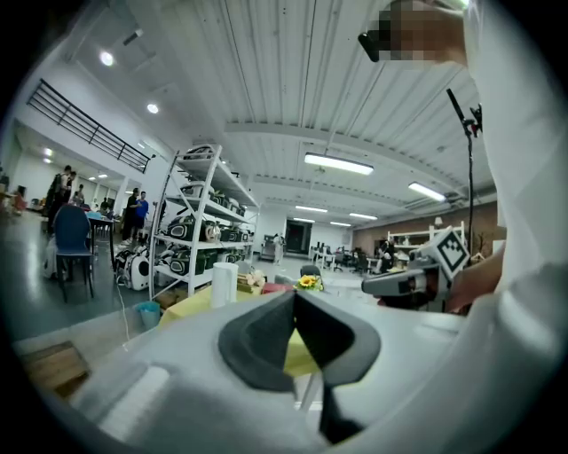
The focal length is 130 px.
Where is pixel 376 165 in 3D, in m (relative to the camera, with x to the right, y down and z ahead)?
(1.766, -1.220, 2.364)

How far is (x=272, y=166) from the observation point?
316.3 cm

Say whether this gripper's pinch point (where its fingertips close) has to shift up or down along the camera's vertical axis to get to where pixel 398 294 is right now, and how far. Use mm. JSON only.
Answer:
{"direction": "down", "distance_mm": 60}

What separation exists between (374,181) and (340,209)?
6.496 ft

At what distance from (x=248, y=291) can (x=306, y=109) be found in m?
2.220

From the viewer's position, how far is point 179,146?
2.926 meters

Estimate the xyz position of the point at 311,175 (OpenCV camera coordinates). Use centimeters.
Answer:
(51.7, -128.7, 336.0)

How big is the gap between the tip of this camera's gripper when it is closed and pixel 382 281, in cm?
16.6

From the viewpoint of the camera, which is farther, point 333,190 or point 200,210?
point 333,190

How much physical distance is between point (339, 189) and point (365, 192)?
0.832 metres

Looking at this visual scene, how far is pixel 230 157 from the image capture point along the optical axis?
2529 millimetres

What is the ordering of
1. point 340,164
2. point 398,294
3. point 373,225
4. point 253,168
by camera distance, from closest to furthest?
point 398,294, point 340,164, point 253,168, point 373,225

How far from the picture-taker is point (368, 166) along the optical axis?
1956 millimetres

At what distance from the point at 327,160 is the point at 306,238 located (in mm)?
3870

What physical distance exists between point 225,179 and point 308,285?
62.95 inches

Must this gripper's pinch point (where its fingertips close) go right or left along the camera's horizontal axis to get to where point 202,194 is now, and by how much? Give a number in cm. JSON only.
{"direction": "left", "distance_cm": 81.8}

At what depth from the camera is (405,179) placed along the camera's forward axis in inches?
99.44

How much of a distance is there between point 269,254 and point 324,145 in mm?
4314

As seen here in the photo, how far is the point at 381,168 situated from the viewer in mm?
2411

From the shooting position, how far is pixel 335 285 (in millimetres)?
2367

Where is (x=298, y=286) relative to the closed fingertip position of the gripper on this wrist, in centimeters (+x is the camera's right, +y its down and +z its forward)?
(4.6, 40.6, 81.2)

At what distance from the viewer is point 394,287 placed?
0.558 ft

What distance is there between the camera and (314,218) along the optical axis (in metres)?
5.187

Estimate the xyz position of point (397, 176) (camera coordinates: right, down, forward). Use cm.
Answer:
(244.5, -109.6, 252.3)

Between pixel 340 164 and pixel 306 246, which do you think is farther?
pixel 306 246

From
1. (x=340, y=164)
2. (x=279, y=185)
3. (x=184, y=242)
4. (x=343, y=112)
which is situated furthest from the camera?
(x=279, y=185)
